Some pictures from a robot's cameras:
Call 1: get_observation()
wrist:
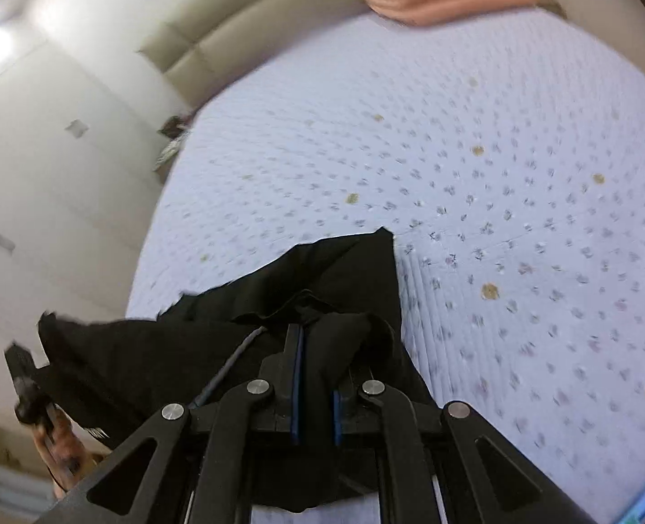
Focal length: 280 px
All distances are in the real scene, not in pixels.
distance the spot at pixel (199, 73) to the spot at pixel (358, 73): 114 cm
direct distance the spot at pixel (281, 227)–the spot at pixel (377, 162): 19 cm
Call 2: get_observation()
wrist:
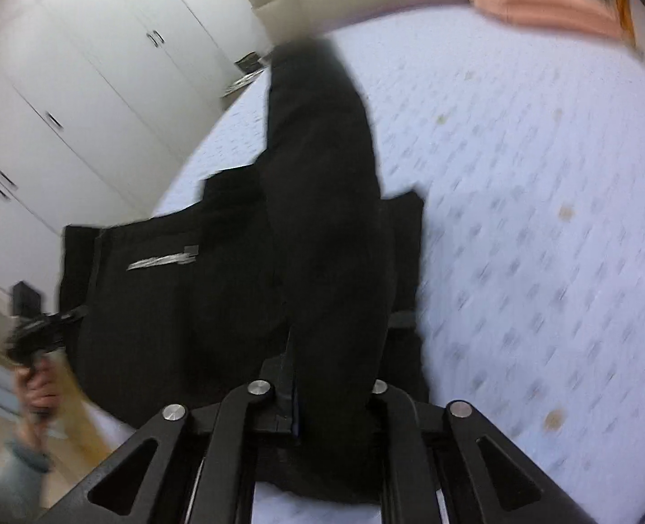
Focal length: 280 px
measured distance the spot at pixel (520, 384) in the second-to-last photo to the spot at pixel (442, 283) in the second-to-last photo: 14 cm
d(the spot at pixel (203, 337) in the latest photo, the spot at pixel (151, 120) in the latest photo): 157 cm
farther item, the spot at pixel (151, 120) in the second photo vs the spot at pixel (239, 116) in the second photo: the spot at pixel (151, 120) in the second photo
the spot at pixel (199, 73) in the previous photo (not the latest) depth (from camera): 120 cm
